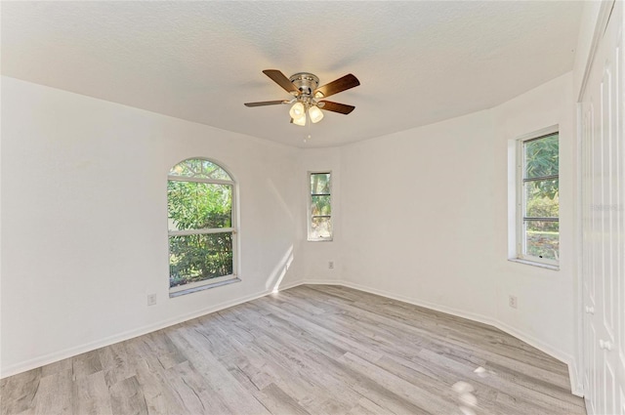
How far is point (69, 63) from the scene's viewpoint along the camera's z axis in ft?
6.60

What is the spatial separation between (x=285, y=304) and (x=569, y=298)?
307cm

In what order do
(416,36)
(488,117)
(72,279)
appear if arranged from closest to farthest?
(416,36) < (72,279) < (488,117)

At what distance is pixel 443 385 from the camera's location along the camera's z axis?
1990 mm

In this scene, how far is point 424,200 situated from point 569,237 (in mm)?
1568

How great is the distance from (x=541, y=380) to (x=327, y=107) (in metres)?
2.81

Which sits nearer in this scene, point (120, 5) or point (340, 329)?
point (120, 5)

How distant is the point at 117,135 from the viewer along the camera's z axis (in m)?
2.75

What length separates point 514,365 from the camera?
221 cm

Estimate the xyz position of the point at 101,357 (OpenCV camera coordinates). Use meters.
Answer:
(-1.98, 1.41, 2.41)

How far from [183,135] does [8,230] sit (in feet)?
5.89

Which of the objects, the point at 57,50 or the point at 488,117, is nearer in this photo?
the point at 57,50

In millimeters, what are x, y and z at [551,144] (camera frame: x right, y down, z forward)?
(2358, -627, 2543)

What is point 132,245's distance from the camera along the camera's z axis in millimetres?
2820

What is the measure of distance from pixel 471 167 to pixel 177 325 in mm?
4029

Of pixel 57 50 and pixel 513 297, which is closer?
pixel 57 50

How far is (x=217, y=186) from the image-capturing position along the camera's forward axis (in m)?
3.69

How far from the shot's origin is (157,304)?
9.83 ft

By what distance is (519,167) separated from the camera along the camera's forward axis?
281cm

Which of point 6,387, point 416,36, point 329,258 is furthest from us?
point 329,258

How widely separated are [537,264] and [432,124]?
6.61 feet

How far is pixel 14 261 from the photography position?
2.19 meters

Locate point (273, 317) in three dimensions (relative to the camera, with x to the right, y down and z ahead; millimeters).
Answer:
(-488, 1395, 3256)
